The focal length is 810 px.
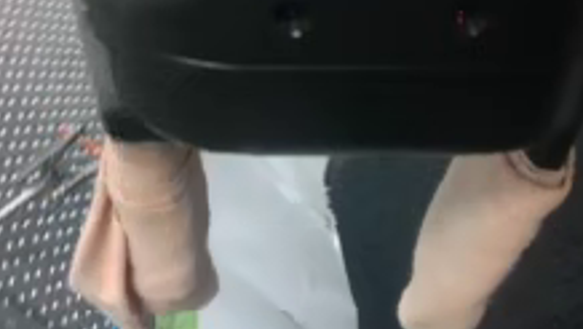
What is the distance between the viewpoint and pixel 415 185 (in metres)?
1.12

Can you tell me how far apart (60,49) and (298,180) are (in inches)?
16.12

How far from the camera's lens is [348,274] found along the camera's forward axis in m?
1.09

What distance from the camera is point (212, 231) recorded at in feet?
2.83

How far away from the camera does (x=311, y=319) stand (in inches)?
36.96

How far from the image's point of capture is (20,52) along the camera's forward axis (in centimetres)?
75.8

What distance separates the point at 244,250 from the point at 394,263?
0.25 m

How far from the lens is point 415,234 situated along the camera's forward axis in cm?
107.1

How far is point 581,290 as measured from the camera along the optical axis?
0.88 m

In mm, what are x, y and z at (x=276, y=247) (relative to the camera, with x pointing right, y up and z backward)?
(-17, -99, -960)

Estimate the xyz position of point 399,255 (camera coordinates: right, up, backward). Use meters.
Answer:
(0.142, -0.120, -1.064)

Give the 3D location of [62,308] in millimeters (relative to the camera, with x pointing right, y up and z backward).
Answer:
(-179, -113, -626)

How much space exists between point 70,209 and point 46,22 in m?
0.22

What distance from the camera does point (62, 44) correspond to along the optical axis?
0.82 meters

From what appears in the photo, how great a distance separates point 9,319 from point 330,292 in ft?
1.65

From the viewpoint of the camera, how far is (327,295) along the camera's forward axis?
39.53 inches
